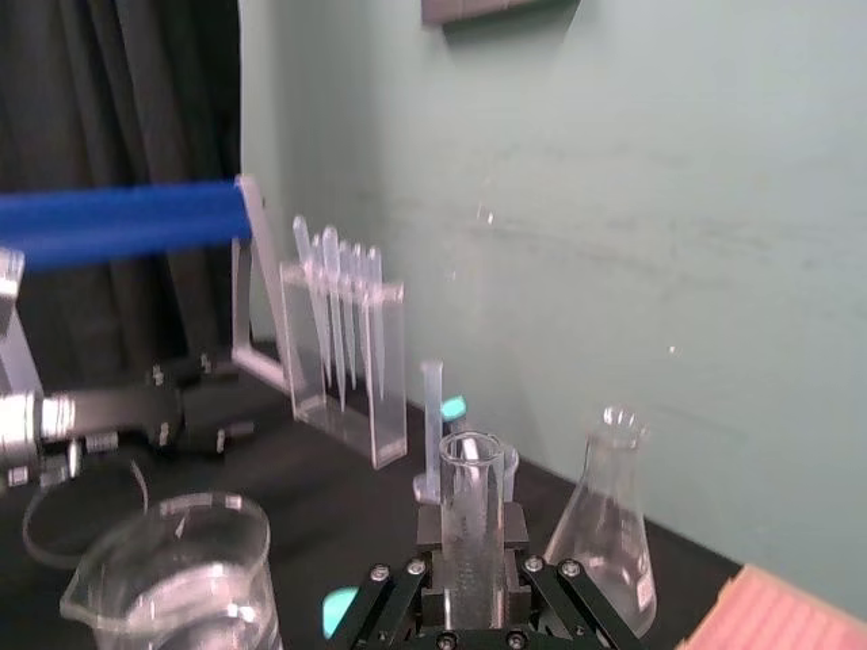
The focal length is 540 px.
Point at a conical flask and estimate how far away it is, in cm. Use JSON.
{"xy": [600, 531], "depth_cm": 34.8}
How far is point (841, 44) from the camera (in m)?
0.490
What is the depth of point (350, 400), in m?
0.677
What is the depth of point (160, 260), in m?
0.994
